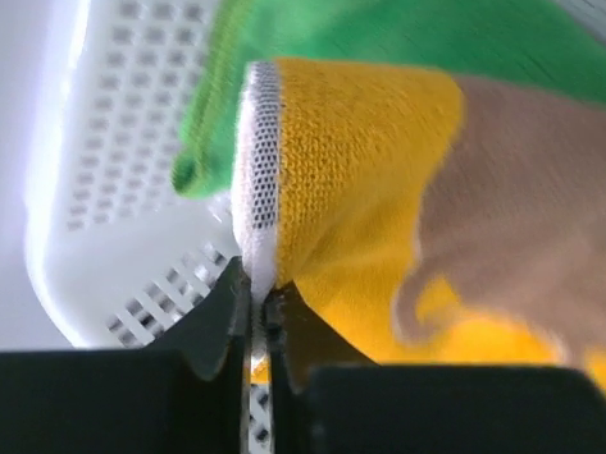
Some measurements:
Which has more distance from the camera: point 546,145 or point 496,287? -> point 496,287
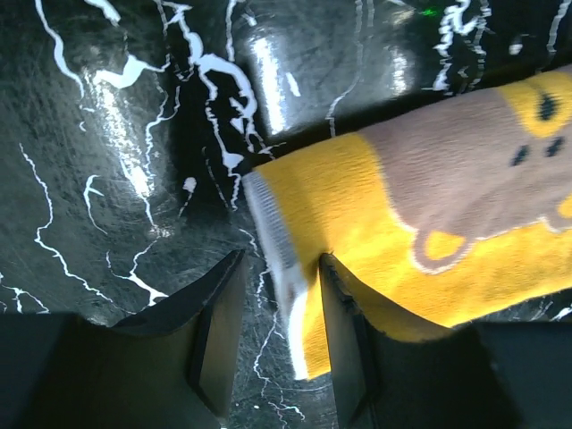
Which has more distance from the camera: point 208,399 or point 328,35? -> point 328,35
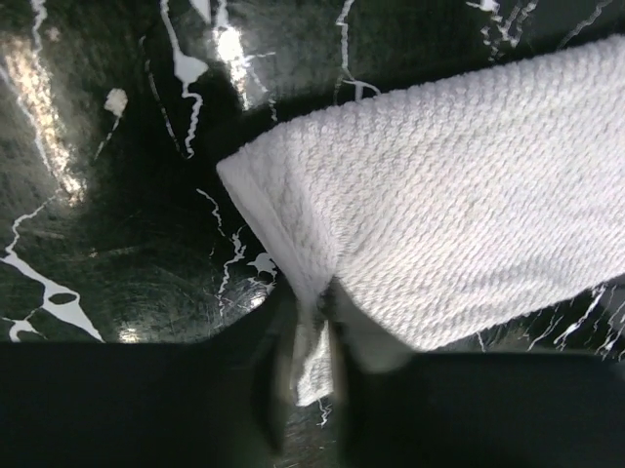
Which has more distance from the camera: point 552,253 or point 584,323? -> point 584,323
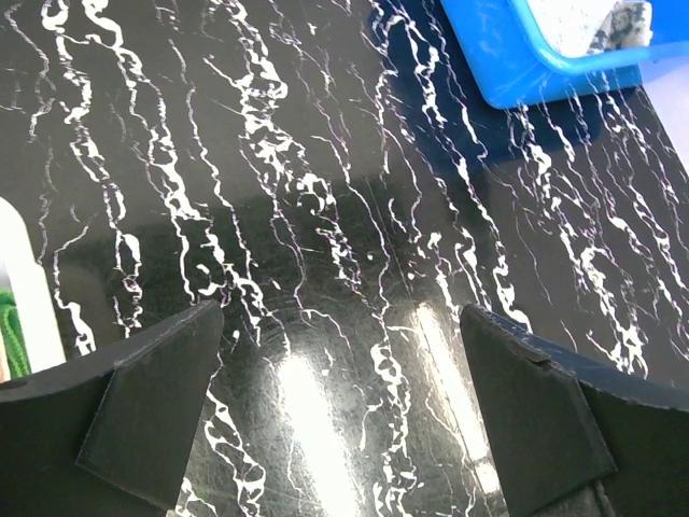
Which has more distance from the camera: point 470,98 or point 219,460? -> point 470,98
